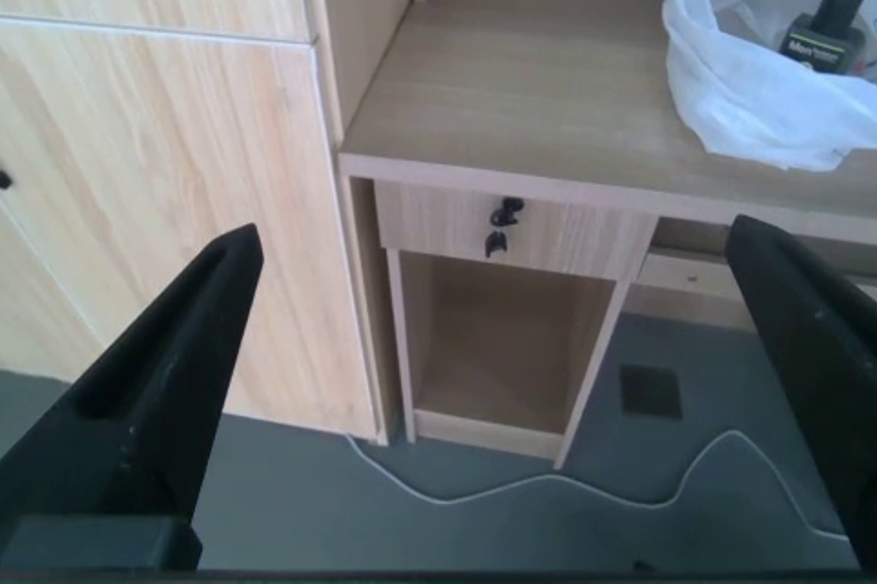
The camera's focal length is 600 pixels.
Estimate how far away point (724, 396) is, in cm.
103.8
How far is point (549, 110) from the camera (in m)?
0.58
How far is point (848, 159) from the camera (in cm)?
54.3
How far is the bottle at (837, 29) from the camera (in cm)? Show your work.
True size ≈ 5.5 cm
Endpoints: (804, 13), (865, 43)
Size in the image = √((865 − 804)² + (43 − 13)²) = 68 px
Distance from the camera = focal length × true size / size in the image = 600 × 5.5 / 68 = 48.5 cm
